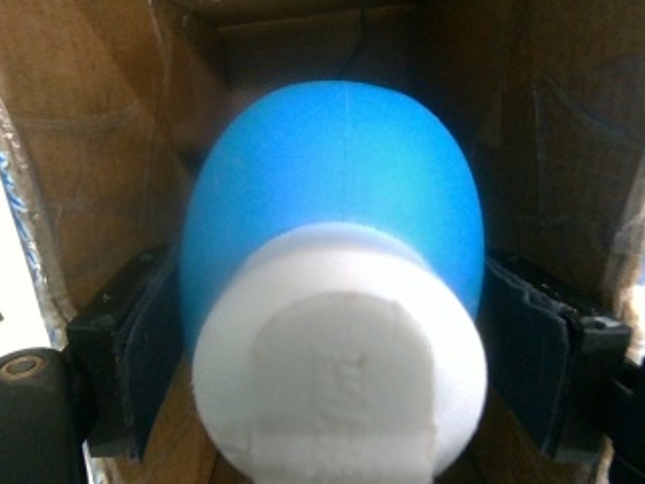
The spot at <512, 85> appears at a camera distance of 0.110 m.
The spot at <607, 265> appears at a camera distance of 0.078 m.
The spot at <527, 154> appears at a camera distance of 0.104 m.
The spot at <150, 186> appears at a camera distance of 0.113 m.
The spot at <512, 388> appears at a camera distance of 0.081 m.
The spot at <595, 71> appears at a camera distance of 0.080 m.
